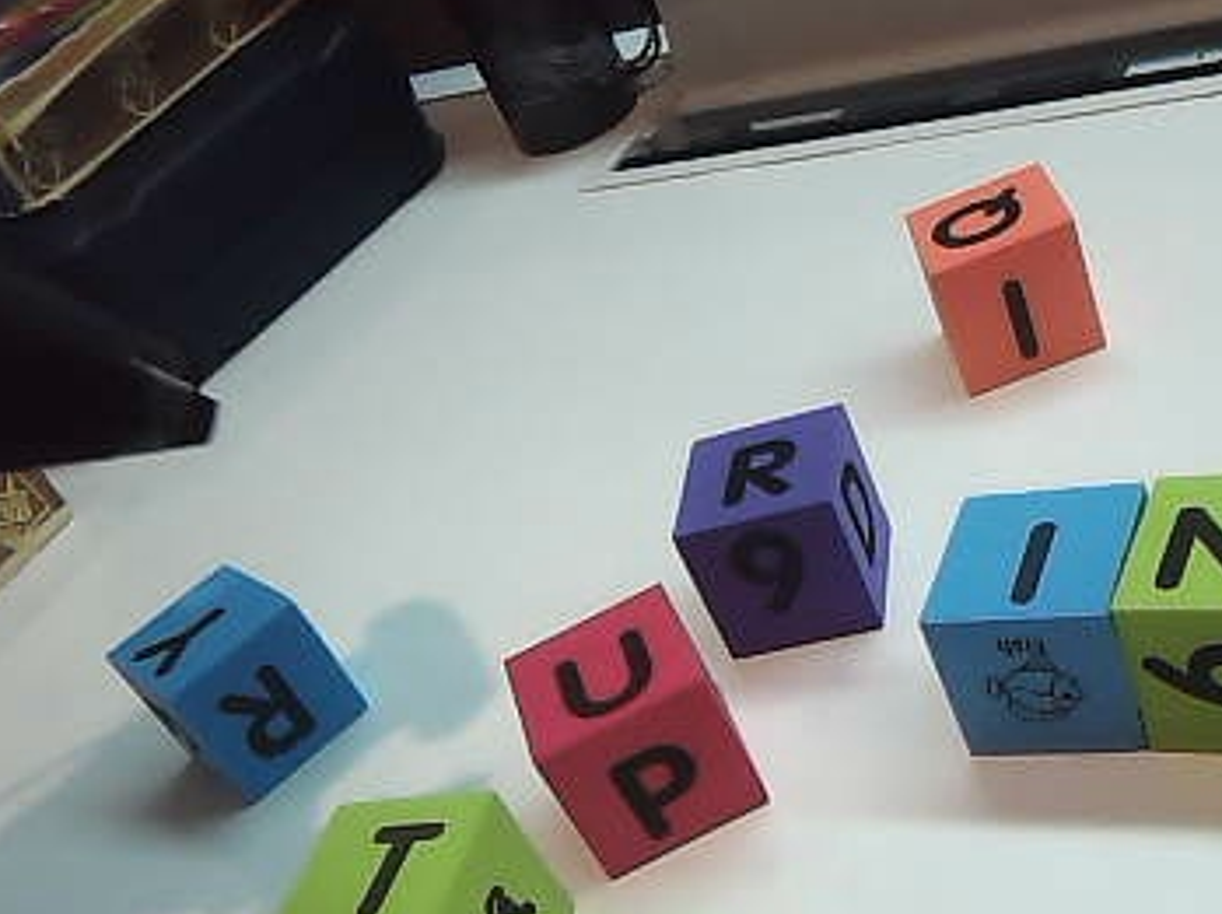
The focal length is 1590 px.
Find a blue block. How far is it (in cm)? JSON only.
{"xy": [1017, 621], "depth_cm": 39.5}
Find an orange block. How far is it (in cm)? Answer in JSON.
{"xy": [999, 246], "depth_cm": 53.4}
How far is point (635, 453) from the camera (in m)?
0.619
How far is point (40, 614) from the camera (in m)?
0.693
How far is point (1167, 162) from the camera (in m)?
0.638
